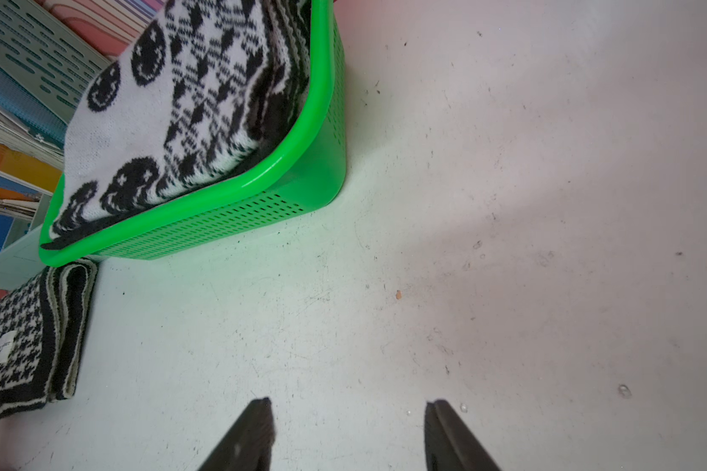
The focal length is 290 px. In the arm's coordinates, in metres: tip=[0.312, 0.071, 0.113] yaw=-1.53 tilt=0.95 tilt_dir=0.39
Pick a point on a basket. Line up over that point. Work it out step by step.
Basket: pixel (294, 146)
Spot straight below the gripper: (427, 403)
Error right in the picture ≈ -0.044 m
Error up in the picture ≈ 0.130 m
Picture right, in the arm's axes = (cos(yaw), sin(yaw)) = (cos(-1.53), sin(-1.53)) = (0.041, -0.999)
Picture up, in the arm's axes = (-sin(yaw), cos(yaw)) = (0.999, 0.041)
Move = error right × picture right + error up × picture up = -0.044 × (0.041, -0.999) + 0.130 × (0.999, 0.041) = (0.128, 0.049) m
Target = tip + move = (0.312, 0.071) + (0.128, 0.049) = (0.440, 0.120) m
Length of the move = √(0.128² + 0.049²) = 0.137 m
Already lined up (within 0.02 m)? 0.137 ≥ 0.02, so no
